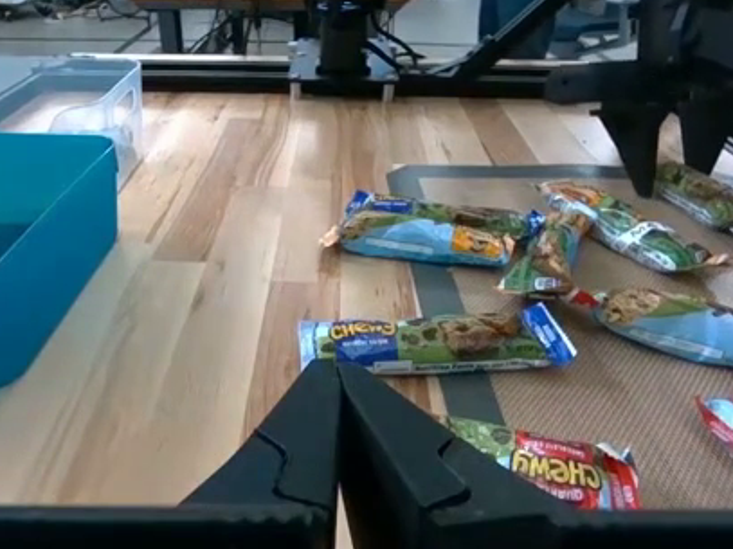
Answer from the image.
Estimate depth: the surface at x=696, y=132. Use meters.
0.484 meters
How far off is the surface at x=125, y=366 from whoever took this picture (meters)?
0.295 meters
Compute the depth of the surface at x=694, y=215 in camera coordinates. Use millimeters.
477 millimeters
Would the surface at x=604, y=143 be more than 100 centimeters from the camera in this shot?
no
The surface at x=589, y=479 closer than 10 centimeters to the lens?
no
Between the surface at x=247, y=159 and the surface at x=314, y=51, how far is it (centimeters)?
28.0 centimeters
